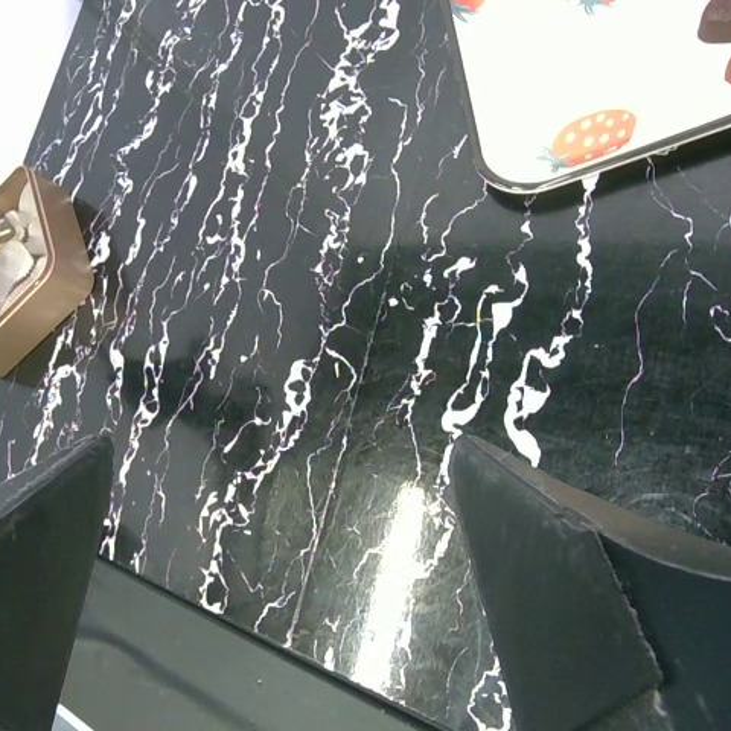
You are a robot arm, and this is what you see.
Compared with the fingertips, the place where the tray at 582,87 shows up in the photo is higher.
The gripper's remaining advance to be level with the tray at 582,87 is 12.8 in.
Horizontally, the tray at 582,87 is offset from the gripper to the right.
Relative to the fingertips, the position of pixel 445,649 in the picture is lower.
